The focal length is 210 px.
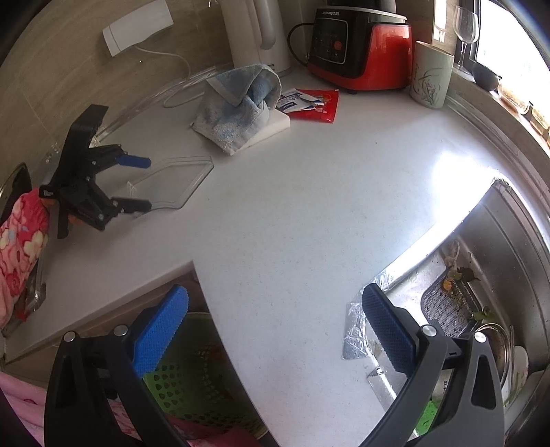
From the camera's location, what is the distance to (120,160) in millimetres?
251

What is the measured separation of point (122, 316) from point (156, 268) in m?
0.15

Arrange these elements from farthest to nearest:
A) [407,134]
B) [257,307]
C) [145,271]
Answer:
1. [407,134]
2. [145,271]
3. [257,307]

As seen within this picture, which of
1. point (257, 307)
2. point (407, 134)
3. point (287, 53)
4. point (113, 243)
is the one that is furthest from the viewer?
point (287, 53)

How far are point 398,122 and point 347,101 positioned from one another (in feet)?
0.34

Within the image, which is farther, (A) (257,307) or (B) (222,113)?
(B) (222,113)

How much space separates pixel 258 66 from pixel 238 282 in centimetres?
29.0

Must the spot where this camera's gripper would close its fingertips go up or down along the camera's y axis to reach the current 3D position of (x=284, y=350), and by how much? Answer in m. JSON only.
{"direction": "down", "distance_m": 0.066}

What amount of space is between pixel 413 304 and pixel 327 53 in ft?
1.71

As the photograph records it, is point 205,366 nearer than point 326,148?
No

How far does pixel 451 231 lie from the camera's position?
178 mm

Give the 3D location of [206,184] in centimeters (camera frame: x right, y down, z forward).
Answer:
(-8.8, -5.4, 26.2)

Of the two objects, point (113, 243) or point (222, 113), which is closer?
point (113, 243)

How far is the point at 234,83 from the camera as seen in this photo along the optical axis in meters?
0.28

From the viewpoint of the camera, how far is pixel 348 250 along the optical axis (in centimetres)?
19.0

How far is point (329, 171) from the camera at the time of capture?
0.24m

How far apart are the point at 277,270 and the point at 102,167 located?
0.943 feet

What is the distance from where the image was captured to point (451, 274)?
323 millimetres

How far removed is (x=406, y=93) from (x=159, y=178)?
53.0cm

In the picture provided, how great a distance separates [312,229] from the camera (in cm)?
20.7

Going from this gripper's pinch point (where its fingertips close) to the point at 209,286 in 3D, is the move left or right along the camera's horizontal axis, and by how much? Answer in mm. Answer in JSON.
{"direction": "left", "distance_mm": 63}

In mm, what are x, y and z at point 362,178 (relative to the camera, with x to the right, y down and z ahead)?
(104, -56, 230)

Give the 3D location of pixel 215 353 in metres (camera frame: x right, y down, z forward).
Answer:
(-0.159, 0.342, 0.481)

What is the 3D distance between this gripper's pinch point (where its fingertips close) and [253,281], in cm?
6.4

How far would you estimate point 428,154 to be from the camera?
9.33 inches

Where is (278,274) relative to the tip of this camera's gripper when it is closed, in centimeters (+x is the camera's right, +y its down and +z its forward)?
(0.3, 0.7, 6.0)

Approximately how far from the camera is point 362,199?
0.706 ft
